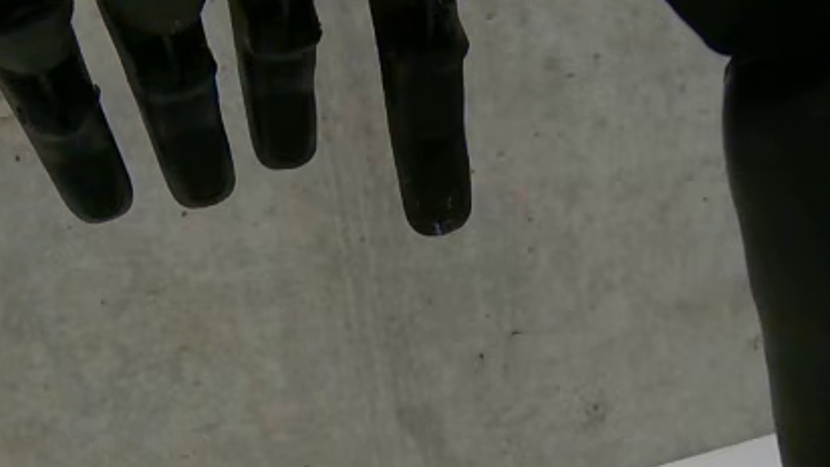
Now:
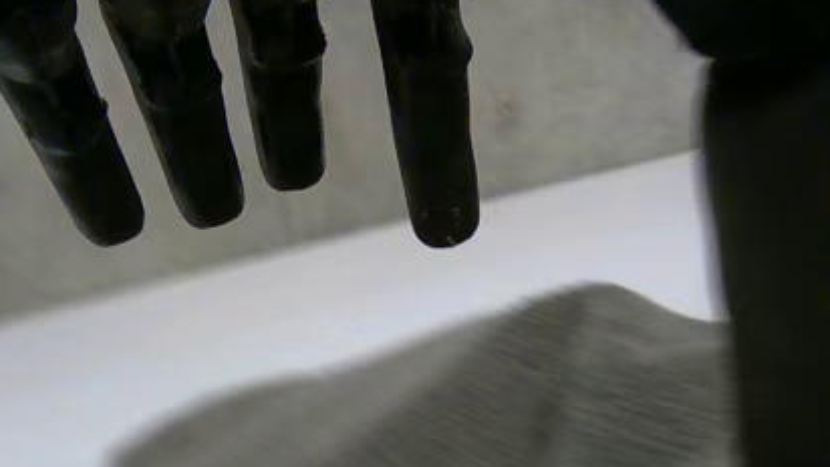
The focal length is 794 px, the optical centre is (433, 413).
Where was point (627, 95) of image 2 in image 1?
[706, 390]
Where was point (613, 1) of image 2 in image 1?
[688, 313]
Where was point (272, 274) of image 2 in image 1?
out of view
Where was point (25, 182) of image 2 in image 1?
out of view
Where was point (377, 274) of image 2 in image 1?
out of view
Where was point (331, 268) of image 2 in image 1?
out of view
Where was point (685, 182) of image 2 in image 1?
out of view
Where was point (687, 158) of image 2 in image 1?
[768, 442]
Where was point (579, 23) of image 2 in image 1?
[657, 333]
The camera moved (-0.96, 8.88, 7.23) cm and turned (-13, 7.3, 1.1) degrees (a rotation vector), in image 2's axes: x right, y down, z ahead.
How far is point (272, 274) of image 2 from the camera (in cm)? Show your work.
Same point in image 1: out of view, so can't triangulate
Depth ~ 61.6 cm
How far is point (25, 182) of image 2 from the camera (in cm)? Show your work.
Same point in image 1: out of view, so can't triangulate
Depth ~ 56.3 cm
